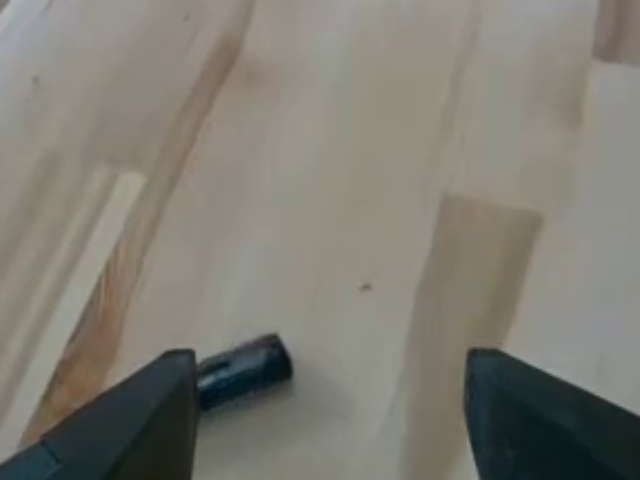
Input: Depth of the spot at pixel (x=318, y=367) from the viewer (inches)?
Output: 8.1 in
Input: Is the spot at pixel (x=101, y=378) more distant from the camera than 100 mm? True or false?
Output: true
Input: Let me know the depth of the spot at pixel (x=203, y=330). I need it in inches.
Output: 8.3 in
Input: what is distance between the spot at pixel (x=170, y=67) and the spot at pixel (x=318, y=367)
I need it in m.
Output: 0.126 m
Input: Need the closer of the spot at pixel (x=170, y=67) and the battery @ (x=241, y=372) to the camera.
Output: the battery @ (x=241, y=372)
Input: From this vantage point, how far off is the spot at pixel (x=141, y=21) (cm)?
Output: 27.3 cm
